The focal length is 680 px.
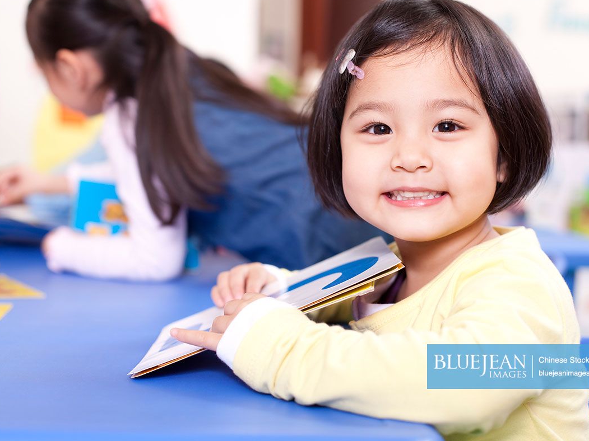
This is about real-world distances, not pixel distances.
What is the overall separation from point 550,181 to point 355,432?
2.12 meters

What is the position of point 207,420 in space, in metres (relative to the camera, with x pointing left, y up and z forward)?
(0.06, -0.14, 0.47)

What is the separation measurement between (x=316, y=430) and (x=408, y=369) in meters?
0.08

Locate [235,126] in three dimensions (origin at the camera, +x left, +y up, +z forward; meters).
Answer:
(0.11, 0.17, 1.22)

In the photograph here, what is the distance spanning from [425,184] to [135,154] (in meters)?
0.62

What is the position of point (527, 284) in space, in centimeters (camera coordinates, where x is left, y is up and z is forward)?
(-18, -5, 53)

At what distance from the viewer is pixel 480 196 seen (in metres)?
0.63

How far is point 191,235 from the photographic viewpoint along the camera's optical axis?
1.22 m

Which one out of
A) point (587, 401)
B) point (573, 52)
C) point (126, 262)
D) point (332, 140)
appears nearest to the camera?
point (587, 401)

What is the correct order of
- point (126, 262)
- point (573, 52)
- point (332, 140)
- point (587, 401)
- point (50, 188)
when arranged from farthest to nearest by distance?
point (573, 52) → point (50, 188) → point (126, 262) → point (332, 140) → point (587, 401)

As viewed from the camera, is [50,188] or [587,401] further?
[50,188]

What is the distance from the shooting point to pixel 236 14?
234 cm

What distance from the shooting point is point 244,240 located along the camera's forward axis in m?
1.17

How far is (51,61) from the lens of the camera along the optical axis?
3.92 ft

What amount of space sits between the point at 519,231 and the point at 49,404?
16.7 inches

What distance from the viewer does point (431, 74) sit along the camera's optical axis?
611 millimetres

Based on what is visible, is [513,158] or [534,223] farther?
[534,223]

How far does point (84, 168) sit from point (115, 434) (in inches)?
42.9

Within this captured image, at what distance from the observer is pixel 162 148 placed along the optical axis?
3.57 ft

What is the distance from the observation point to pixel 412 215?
0.63 meters

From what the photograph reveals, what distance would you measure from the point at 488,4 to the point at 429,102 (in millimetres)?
1933

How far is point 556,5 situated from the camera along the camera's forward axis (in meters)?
2.26

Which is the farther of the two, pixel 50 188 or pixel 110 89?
pixel 50 188
